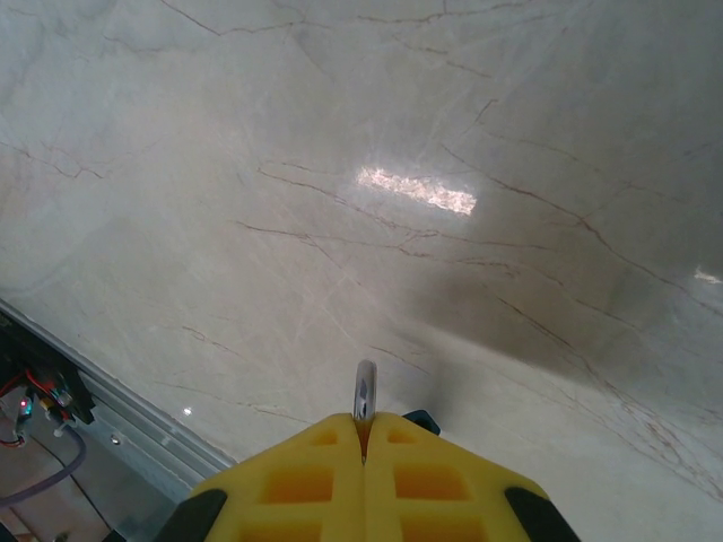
distance from the surface at column 109, row 141 to the surface at column 442, row 497 is roughly 14.3 cm
The surface at column 442, row 497 appears at a camera distance of 7.3 cm.
The camera depth at the surface at column 227, row 300 is 15.4 cm.
The depth of the surface at column 69, row 416 exceeds that of the surface at column 149, row 244 by 21.1 cm.
